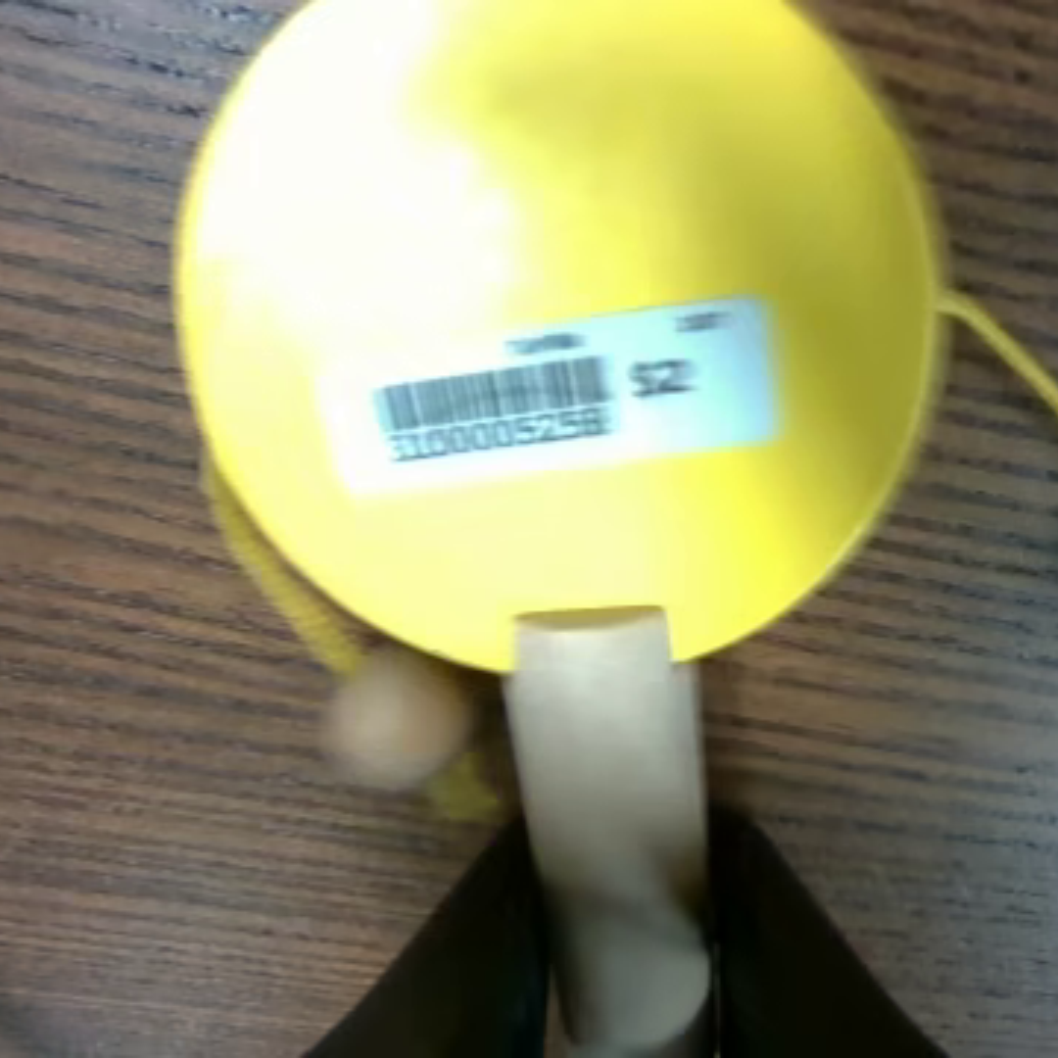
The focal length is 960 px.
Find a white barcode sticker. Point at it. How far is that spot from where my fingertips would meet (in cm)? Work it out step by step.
Where the fingertips would meet: pixel (631, 869), depth ≈ 9.5 cm
White barcode sticker: pixel (595, 392), depth ≈ 6.7 cm
Forward = object depth − fingertip depth = 6.7 − 9.5 = -2.8 cm
Right of the fingertips ≈ -0.2 cm
Down from the fingertips ≈ -4.3 cm
Distance = √(forward² + right² + down²) = √((-2.8)² + (-0.2)² + (-4.3)²) = 5.1 cm
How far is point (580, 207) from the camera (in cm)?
6.2
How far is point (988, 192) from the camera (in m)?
0.068
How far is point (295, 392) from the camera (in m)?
0.067
